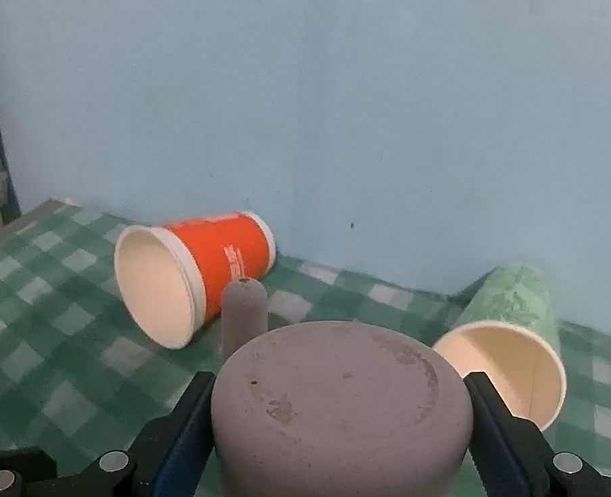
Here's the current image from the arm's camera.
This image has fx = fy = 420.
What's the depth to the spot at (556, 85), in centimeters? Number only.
24.2
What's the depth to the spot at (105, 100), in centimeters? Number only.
39.8
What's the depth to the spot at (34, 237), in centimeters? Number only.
40.4
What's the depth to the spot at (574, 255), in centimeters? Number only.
29.1
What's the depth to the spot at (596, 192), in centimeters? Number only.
26.2
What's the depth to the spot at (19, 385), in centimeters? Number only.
23.4
